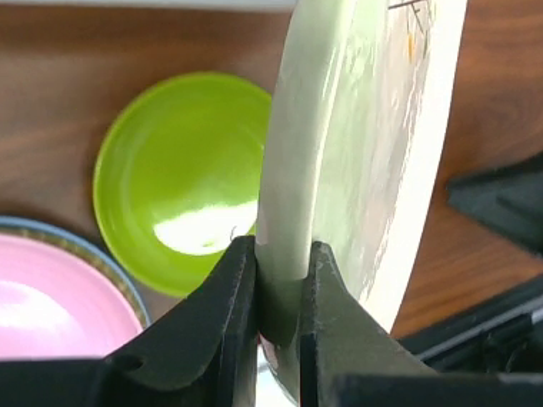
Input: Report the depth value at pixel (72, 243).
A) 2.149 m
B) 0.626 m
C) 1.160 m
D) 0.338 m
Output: D
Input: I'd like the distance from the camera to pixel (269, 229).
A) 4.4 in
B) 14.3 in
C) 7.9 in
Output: A
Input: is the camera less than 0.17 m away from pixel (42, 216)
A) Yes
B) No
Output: B
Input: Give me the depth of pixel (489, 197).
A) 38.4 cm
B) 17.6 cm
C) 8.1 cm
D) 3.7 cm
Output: A
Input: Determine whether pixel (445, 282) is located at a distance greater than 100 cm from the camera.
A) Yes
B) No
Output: B
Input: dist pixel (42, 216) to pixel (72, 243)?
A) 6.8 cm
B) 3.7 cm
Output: B
